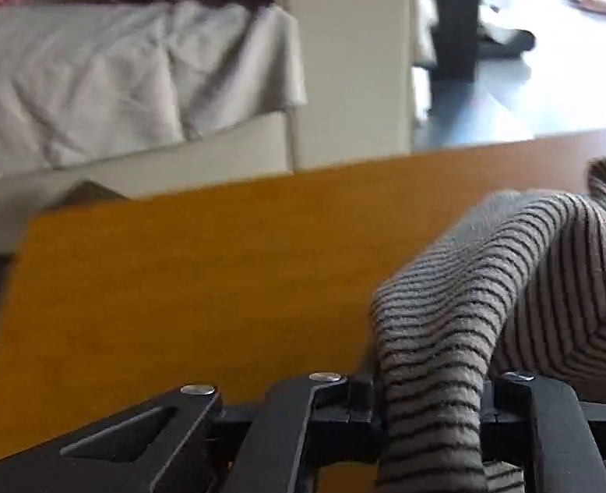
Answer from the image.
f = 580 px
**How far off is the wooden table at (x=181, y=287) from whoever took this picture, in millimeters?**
304 mm.

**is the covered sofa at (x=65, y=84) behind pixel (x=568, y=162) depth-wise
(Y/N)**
Y.

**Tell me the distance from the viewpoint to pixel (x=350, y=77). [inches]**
38.7 in.

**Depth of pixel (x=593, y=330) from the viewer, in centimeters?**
15.5 cm.

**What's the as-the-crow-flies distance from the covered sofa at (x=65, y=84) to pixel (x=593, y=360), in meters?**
0.927 m.

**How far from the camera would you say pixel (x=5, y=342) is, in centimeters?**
28.2 cm.

